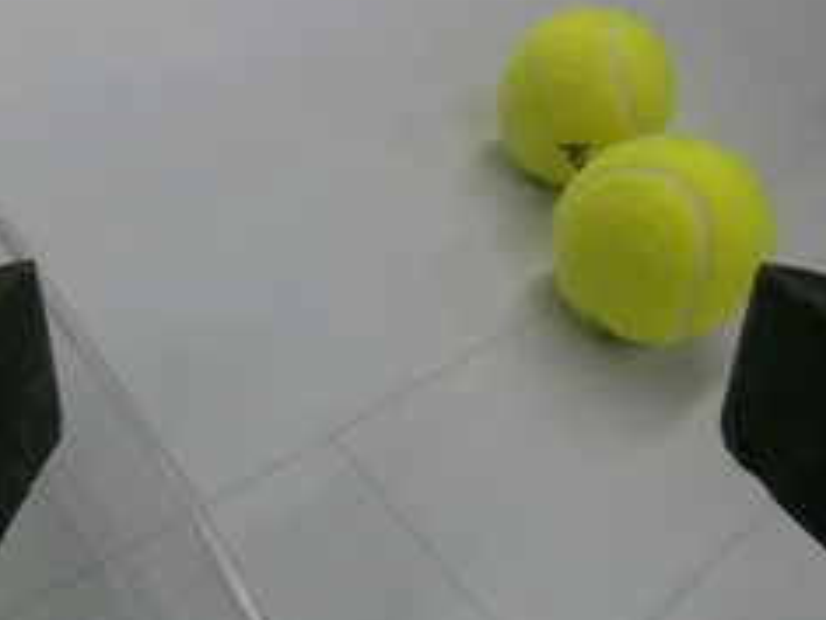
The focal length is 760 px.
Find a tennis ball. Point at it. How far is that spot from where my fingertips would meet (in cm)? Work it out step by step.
Where the fingertips would meet: at (376, 331), depth: about 10.8 cm
Tennis ball: at (666, 218), depth: about 21.5 cm
Forward = object depth - fingertip depth = 21.5 - 10.8 = 10.7 cm
Right of the fingertips: about 8.7 cm
Down from the fingertips: about -3.7 cm
Distance = sqrt(forward^2 + right^2 + down^2) = sqrt(10.7^2 + 8.7^2 + (-3.7)^2) = 14.3 cm
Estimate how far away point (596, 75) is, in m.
0.266
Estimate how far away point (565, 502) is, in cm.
21.6
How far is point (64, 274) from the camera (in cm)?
24.3
